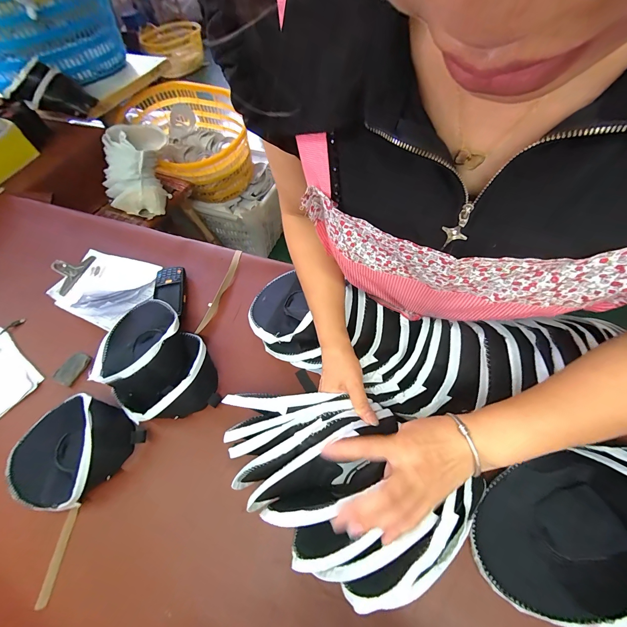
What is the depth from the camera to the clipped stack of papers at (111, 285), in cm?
71.7
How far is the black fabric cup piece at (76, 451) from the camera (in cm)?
50.7
